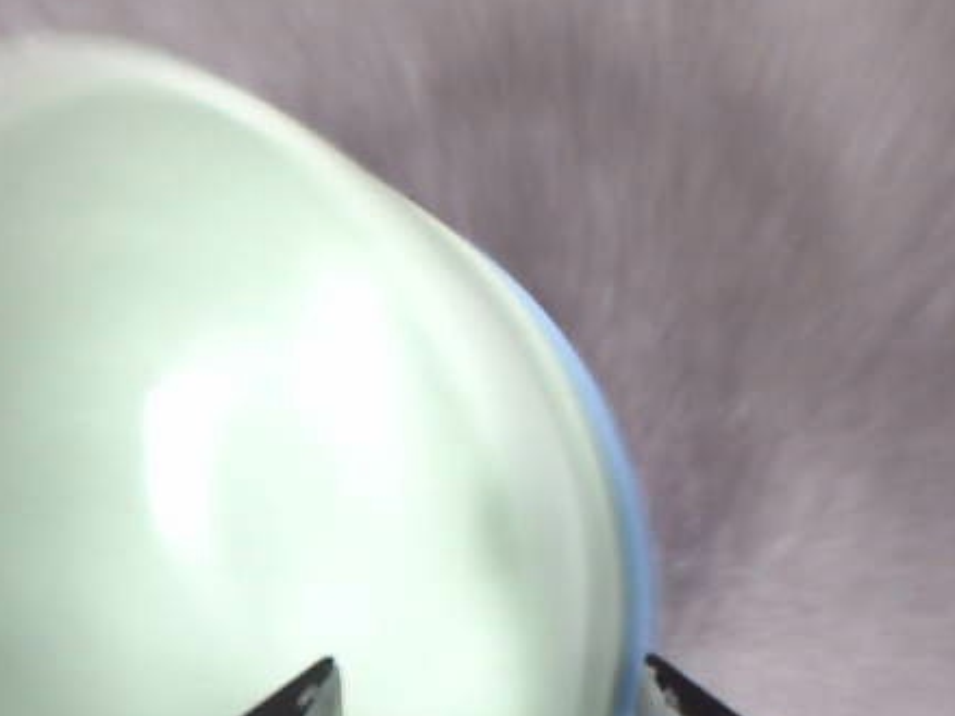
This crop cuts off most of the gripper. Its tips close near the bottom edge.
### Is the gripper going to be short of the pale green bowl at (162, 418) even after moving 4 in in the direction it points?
no

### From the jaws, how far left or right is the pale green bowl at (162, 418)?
The horizontal offset in the image from the tool tip to the pale green bowl at (162, 418) is 0.069 m to the left.

